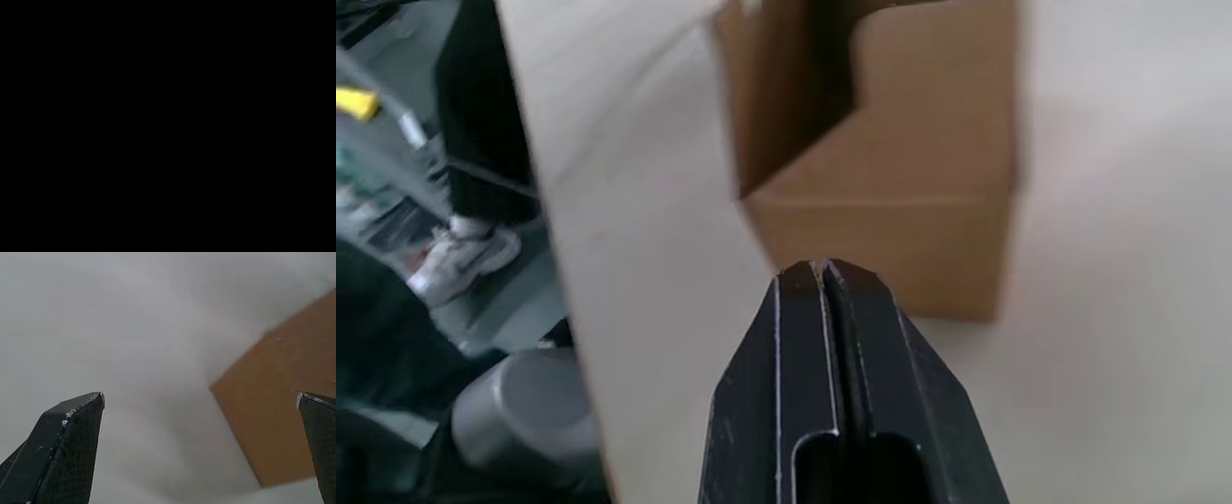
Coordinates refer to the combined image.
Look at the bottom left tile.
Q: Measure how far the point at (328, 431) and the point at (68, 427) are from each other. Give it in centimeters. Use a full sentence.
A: Measured point to point, the point at (328, 431) and the point at (68, 427) are 6.3 centimeters apart.
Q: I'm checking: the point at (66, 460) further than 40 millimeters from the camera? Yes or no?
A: yes
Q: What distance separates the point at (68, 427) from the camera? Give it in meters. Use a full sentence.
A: In camera coordinates, the point at (68, 427) has a depth of 0.071 meters.
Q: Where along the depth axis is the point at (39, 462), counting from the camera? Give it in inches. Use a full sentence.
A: The point at (39, 462) is at a depth of 2.5 inches.
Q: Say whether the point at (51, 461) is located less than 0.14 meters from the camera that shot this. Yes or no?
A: yes
